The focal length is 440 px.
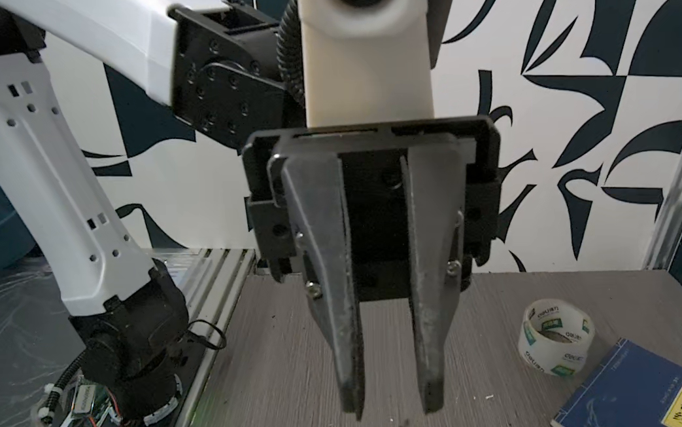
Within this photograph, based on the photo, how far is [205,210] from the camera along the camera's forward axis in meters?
0.767

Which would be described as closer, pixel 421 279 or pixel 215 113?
pixel 421 279

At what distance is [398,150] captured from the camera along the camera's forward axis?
16.0cm

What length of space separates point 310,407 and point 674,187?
67.7cm

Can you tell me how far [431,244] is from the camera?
0.431 feet

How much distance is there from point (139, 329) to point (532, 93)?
1.935 ft

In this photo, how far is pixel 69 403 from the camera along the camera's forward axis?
0.514 metres

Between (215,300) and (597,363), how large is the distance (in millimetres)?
531

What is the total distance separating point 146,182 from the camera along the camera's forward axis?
29.60 inches

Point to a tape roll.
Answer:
(556,336)

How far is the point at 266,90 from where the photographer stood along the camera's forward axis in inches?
9.66

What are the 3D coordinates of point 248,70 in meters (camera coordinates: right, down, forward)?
(-0.048, -0.071, 0.253)

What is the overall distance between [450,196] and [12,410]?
57.3 cm

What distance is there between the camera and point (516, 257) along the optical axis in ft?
2.520

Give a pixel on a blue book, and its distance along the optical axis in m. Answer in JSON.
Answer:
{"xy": [642, 413], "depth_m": 0.431}

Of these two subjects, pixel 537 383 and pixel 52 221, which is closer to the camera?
pixel 52 221

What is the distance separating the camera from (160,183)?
0.750m

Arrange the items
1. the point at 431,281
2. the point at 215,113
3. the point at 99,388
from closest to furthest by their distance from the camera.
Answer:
the point at 431,281 → the point at 215,113 → the point at 99,388

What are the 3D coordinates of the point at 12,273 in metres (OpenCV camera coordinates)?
(-0.490, 0.089, 0.739)
